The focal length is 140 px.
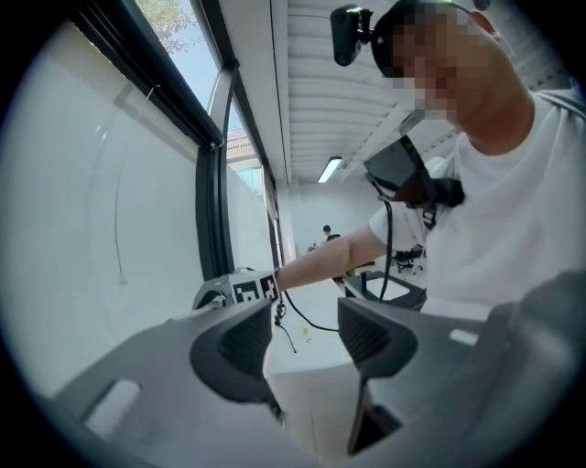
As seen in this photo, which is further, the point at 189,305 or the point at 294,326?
the point at 294,326

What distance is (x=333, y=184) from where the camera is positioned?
125.83 inches

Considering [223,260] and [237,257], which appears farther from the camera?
[237,257]

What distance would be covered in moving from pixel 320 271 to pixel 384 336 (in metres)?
0.251

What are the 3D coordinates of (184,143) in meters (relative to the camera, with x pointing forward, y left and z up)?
(0.347, 0.378, 0.299)

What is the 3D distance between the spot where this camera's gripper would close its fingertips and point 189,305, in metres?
0.426

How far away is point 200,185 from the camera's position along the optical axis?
43.0cm

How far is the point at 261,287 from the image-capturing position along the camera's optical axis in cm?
22.4

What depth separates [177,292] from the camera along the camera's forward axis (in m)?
0.294

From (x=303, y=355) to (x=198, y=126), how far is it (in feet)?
3.555

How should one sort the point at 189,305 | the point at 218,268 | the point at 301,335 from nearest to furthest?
the point at 189,305, the point at 218,268, the point at 301,335

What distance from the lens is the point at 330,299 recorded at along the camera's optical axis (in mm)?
1080

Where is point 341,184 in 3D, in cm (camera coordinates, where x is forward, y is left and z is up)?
(320.7, -111.6, 116.9)

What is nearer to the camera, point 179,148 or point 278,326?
point 179,148

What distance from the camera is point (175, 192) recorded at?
329 millimetres

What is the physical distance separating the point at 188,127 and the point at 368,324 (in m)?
0.621

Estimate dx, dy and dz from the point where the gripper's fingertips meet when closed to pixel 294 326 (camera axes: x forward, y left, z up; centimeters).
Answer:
(67.6, 1.6, -56.3)

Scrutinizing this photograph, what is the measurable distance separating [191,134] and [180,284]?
1.612 ft

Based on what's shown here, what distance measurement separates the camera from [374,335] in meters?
0.065

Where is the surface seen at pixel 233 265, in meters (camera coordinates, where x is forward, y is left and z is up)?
(0.513, 0.245, -0.136)

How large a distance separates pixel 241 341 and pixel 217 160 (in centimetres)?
59.5

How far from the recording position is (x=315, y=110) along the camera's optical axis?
1416mm

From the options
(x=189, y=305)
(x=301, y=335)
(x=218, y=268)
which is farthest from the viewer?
(x=301, y=335)

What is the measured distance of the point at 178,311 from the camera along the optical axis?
0.278 m

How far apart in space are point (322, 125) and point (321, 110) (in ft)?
0.888

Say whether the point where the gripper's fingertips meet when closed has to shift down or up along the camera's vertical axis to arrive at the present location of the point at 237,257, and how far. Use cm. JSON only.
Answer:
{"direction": "down", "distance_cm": 8.9}
